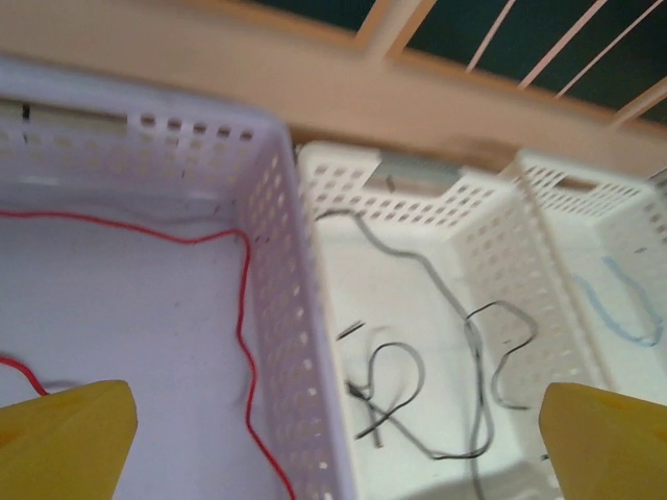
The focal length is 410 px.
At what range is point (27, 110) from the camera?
8.64 inches

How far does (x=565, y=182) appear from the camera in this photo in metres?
0.445

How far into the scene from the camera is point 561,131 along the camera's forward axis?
47.2 centimetres

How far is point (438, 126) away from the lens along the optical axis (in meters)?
0.413

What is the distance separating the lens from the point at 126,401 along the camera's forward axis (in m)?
0.092

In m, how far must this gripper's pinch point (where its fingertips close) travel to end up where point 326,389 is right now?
0.113

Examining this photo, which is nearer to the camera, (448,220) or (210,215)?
(210,215)

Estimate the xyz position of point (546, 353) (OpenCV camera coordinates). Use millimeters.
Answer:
(169, 80, 322)

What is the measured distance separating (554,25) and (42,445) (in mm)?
408

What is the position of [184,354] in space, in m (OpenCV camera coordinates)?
(-0.090, 0.063, 0.253)

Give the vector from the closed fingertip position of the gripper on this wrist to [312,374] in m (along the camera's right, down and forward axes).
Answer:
(-0.011, 0.029, 0.120)

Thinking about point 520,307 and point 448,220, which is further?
point 448,220

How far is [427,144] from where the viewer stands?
43.6cm

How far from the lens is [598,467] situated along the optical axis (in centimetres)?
7.6

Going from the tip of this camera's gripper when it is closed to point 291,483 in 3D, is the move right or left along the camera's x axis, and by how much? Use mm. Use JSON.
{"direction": "left", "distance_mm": 24}

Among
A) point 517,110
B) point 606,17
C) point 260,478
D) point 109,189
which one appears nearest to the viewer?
point 260,478

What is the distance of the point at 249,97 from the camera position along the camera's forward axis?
1.068 ft

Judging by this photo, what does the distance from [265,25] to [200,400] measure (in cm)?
24.4

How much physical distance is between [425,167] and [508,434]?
225 millimetres

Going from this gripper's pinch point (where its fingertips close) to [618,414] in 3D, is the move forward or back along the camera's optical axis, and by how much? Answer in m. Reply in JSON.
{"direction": "back", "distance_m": 0.019}

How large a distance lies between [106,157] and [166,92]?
0.195 ft

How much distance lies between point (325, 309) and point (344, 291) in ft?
0.350

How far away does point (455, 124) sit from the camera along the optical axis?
416mm

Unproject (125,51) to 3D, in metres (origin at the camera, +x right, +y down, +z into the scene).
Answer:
(-0.135, -0.132, 0.268)

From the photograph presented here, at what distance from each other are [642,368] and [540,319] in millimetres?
235

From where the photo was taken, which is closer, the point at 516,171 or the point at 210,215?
the point at 210,215

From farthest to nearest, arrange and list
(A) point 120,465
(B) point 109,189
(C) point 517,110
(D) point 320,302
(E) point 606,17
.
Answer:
(C) point 517,110 → (E) point 606,17 → (B) point 109,189 → (D) point 320,302 → (A) point 120,465
